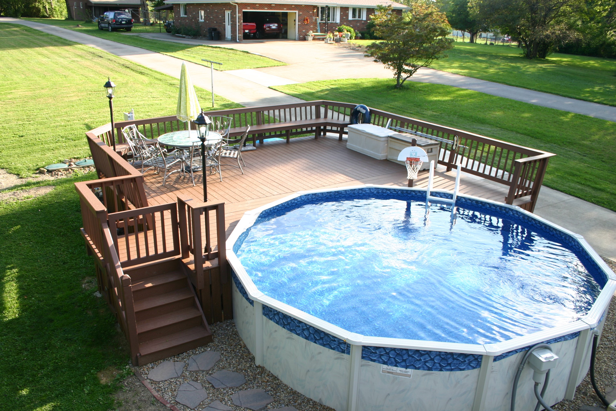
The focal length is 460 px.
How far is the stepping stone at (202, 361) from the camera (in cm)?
510.9
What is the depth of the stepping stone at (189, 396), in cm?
460.5
